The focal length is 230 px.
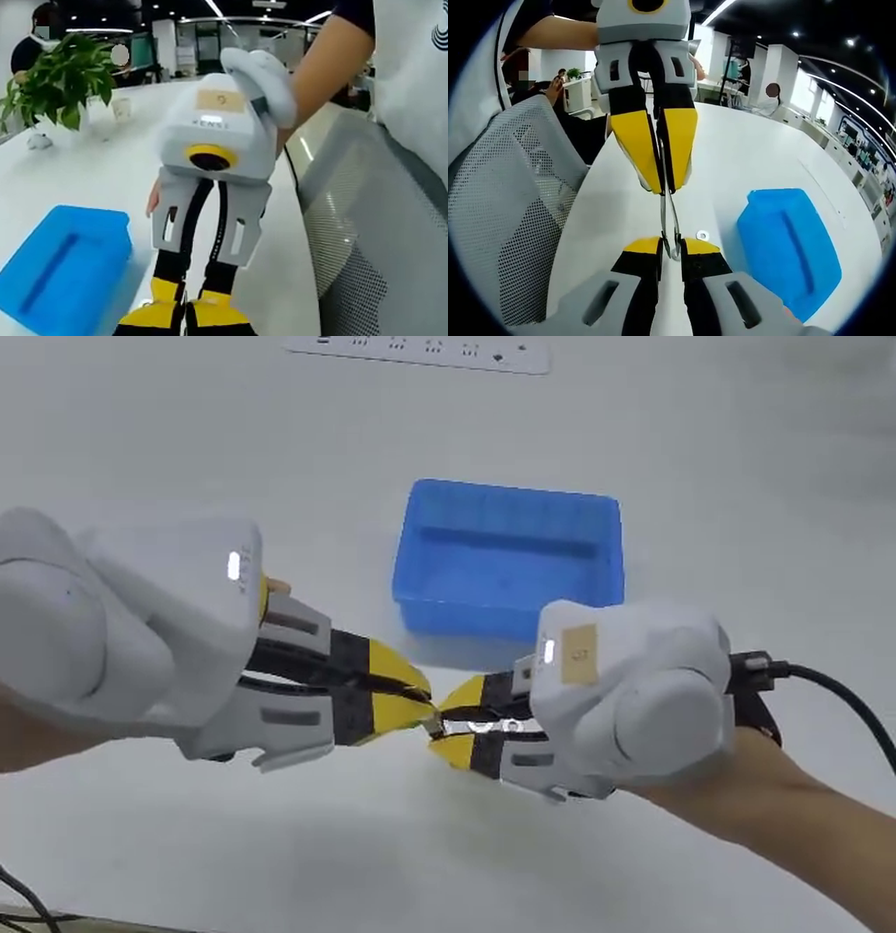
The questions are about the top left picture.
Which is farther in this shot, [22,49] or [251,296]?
[22,49]

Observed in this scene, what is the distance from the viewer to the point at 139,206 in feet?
1.134

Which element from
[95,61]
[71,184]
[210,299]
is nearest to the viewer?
[210,299]

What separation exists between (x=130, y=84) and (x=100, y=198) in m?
1.722

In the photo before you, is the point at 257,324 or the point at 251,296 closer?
the point at 257,324

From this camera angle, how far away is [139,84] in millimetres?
1820

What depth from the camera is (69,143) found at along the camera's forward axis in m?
0.607

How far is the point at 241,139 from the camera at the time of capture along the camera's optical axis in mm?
115

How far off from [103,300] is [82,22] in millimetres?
6008

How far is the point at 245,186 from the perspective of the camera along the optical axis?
0.169 metres

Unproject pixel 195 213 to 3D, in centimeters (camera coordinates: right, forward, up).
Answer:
(-2.1, 17.3, -3.5)

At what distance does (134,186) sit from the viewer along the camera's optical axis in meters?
0.397

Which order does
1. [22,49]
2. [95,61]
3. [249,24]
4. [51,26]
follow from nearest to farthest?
1. [95,61]
2. [22,49]
3. [51,26]
4. [249,24]

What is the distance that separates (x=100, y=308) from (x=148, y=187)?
24.3cm

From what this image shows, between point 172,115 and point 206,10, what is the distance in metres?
6.584

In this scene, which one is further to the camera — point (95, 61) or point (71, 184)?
point (95, 61)

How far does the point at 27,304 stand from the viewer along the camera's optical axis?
6.21 inches

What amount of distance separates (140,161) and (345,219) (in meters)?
0.416

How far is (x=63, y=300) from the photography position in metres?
0.180

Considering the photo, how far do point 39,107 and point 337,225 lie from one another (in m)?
0.685

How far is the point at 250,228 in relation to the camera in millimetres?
161

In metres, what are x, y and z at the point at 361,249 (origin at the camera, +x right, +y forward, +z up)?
(0.179, 0.242, -0.092)

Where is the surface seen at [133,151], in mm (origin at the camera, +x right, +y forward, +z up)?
(-218, 532, 44)
